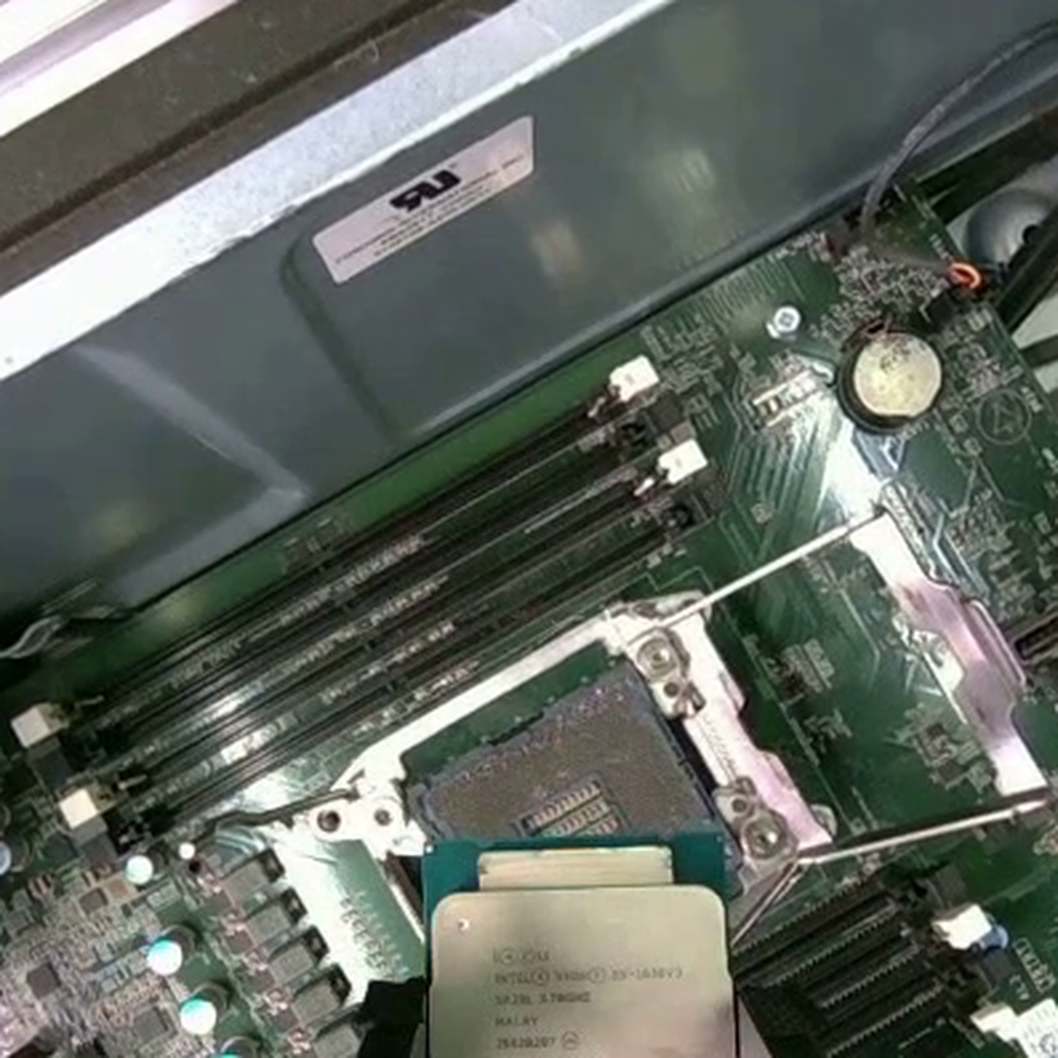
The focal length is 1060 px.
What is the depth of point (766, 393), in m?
0.241
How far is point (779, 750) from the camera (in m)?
0.235
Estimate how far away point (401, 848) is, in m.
0.236
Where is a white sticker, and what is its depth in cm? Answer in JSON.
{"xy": [401, 217], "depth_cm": 13.2}
